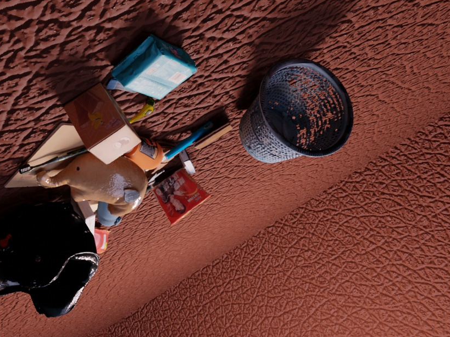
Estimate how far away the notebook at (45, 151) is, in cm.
99.8
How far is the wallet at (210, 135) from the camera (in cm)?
122.3
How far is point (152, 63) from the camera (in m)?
0.801
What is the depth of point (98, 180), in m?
0.994
